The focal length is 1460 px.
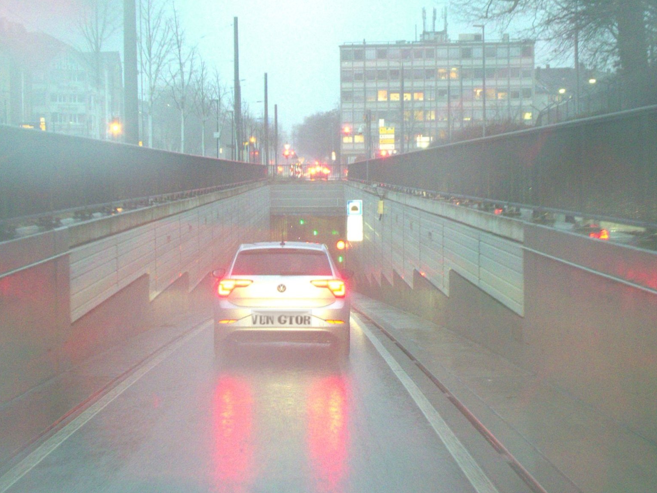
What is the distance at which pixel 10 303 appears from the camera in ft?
39.8

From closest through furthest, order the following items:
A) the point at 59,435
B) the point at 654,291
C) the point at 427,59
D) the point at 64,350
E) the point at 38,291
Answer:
the point at 654,291 → the point at 59,435 → the point at 38,291 → the point at 64,350 → the point at 427,59

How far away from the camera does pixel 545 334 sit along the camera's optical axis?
1513cm

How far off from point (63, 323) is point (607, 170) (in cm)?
547

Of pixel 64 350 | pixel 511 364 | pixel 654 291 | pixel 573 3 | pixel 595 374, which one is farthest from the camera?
pixel 573 3

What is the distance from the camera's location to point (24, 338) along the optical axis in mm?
12710

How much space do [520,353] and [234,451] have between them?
3.50 meters

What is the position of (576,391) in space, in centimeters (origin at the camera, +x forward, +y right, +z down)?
(1336, 226, 131)

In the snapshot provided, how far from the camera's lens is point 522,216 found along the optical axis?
59.9 ft

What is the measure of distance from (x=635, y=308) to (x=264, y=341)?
716 cm

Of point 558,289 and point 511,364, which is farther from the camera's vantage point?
point 511,364

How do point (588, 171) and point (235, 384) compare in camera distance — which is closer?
point (588, 171)

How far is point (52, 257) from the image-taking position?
1394 cm

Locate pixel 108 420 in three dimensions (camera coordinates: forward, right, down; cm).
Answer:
(1164, -175, 137)

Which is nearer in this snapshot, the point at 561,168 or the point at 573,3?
the point at 561,168

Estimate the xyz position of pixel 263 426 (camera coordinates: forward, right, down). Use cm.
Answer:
(1706, -76, 209)

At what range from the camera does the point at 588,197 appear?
1408 centimetres

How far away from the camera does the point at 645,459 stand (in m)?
9.47

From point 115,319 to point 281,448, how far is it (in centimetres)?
272

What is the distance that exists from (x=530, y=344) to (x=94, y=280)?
4.95 m

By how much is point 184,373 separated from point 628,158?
22.7 ft

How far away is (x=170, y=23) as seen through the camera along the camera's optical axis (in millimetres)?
39090

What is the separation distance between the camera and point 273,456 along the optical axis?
55.7 feet
